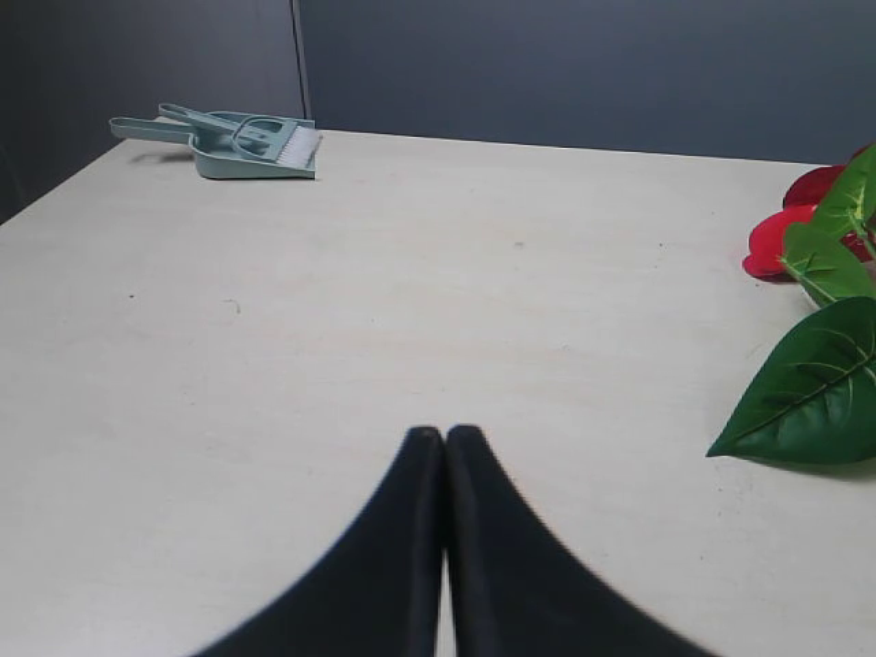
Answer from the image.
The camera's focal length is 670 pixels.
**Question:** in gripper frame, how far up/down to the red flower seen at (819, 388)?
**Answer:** down 87 millimeters

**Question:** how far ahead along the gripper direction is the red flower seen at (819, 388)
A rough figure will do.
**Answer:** approximately 197 millimeters

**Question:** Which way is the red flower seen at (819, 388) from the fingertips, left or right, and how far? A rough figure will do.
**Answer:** right 187 millimeters

